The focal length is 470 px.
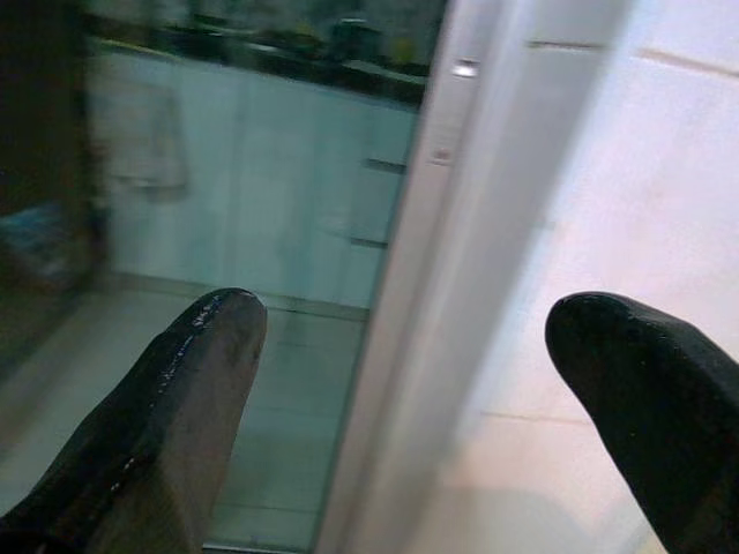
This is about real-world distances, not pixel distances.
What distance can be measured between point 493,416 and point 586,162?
0.22 metres

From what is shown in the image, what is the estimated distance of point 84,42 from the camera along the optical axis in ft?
2.86

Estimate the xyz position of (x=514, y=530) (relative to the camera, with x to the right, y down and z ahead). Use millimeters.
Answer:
(145, 261, 469)

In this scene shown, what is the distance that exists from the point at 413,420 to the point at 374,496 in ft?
0.56

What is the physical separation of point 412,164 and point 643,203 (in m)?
0.20

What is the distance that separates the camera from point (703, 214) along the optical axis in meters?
0.32

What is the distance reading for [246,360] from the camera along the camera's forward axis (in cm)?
8.7

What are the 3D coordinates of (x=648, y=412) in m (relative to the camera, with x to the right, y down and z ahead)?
(0.044, 0.022, 0.074)

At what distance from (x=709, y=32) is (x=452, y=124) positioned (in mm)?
199

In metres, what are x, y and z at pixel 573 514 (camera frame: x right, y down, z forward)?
(0.199, 0.238, 0.456)

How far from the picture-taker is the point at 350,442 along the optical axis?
629 mm

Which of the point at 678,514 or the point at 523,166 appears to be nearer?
the point at 678,514

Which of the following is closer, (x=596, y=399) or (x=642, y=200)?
(x=596, y=399)

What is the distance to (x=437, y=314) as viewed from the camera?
0.48 m

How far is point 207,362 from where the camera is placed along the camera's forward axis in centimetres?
7.2

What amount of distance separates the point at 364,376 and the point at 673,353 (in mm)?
518

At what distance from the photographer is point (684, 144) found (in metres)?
0.29

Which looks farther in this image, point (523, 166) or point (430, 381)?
point (430, 381)

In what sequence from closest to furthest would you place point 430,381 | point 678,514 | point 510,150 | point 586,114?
point 678,514, point 586,114, point 510,150, point 430,381

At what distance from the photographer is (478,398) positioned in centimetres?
38.2

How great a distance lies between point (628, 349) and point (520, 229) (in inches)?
10.83

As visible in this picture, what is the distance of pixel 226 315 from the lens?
3.17 inches

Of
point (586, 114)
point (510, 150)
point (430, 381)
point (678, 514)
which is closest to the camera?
point (678, 514)
